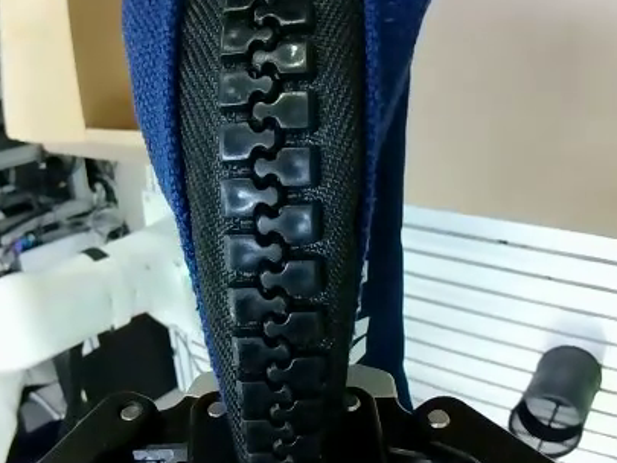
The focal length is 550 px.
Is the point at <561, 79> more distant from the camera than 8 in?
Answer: yep
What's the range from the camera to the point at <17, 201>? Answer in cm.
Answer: The point at <17, 201> is at a depth of 225.5 cm.
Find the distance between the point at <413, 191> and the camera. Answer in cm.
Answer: In camera coordinates, the point at <413, 191> has a depth of 45.5 cm.
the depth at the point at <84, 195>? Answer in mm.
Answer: From where the picture was taken, the point at <84, 195> is about 2269 mm away.
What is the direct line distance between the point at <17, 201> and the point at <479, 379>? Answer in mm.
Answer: A string stretched from the point at <17, 201> to the point at <479, 379> would measure 2232 mm.
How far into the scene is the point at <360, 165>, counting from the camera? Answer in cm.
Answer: The depth of the point at <360, 165> is 7.2 cm.
